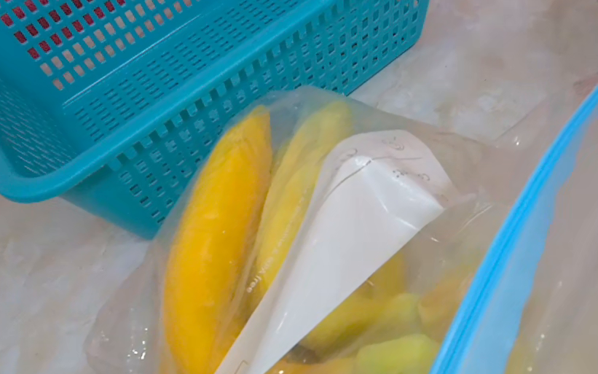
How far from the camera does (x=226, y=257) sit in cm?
18.9

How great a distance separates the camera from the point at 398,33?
0.405m

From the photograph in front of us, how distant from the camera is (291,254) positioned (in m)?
0.179

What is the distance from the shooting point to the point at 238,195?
7.84 inches

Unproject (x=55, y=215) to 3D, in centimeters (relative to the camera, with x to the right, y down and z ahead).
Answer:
(-18.8, 2.6, 42.6)

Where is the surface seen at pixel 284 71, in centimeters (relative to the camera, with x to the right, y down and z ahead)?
(-0.6, -6.8, 34.5)

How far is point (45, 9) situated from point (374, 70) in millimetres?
276

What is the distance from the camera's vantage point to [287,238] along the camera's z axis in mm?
185

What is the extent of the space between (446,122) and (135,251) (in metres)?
0.250

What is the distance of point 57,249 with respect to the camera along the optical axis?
0.402m

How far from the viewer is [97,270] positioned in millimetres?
379

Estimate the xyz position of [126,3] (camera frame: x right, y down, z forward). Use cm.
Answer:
(-14.8, -14.7, 50.2)

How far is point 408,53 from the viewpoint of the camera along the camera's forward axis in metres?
0.433

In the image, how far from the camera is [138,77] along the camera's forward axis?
1.654 ft
